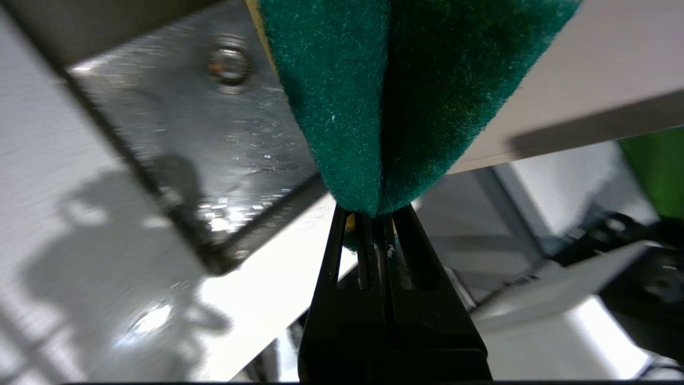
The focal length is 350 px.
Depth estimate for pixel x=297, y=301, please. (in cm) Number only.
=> 46.2
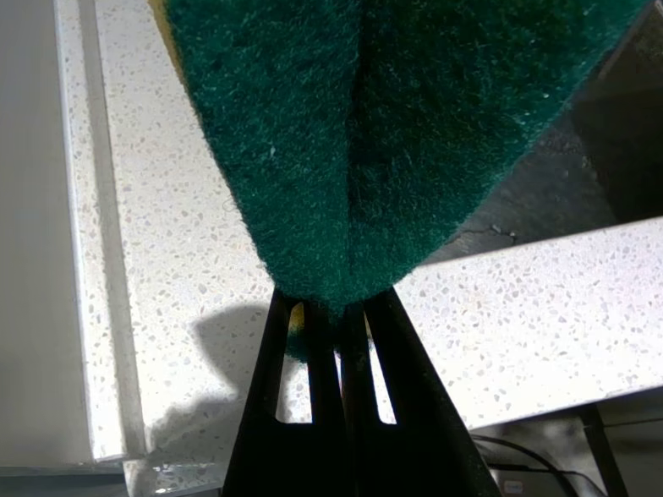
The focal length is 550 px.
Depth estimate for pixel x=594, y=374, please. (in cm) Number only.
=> 29.6
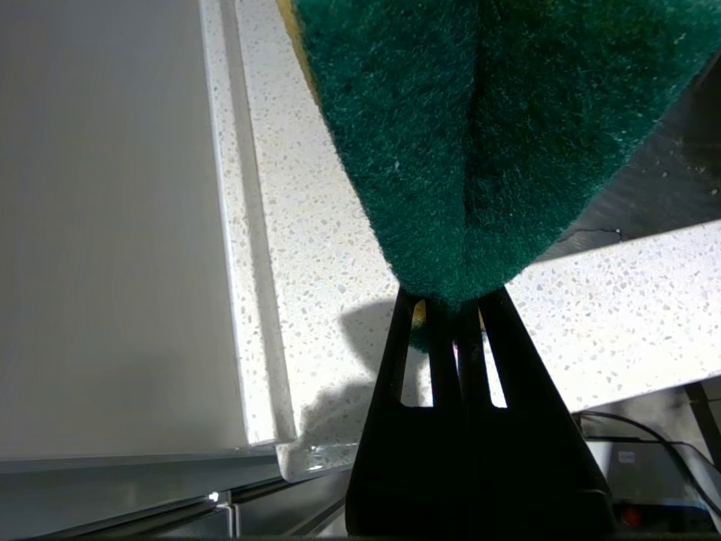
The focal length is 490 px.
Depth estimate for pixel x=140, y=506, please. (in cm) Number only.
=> 24.8
